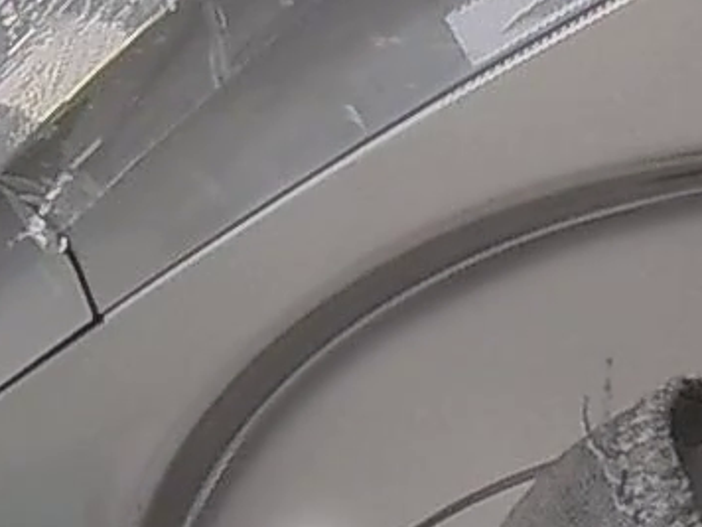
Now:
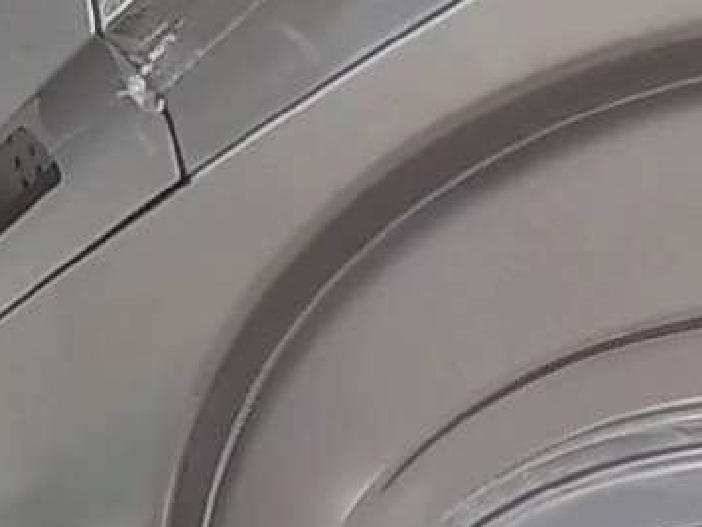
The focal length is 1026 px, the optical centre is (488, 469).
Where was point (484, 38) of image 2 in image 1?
[398, 177]
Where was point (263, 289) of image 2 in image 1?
[191, 424]
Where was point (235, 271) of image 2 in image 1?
[161, 407]
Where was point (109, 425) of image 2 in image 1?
out of view
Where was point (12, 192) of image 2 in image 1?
out of view
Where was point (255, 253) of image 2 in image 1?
[179, 390]
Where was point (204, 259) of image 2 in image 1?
[126, 395]
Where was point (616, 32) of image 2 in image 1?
[536, 169]
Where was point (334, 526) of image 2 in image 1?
out of view
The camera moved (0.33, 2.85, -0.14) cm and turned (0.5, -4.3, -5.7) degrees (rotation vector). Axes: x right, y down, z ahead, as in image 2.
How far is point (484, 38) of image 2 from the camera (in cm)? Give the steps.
In image 1: (398, 177)
Lens distortion: too large to triangulate
Depth ≈ 18.3 cm
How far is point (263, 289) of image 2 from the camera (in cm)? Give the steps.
In image 1: (191, 424)
Lens distortion: small
Corrected for the turn = (191, 424) rotated by (-0.5, 4.3, 5.7) degrees = (278, 409)
Parallax in y = 409 - 289 = 120 px
Pixels from centre = 409 - 469 = -60 px
Depth = (focal length · move down - pixels from centre · move ahead) / parallax = (1026 · 2.85 - (-60) · (-0.14)) / 120 = (2924.1 - 8.4) / 120 = 2915.7 / 120 = 24.3 cm
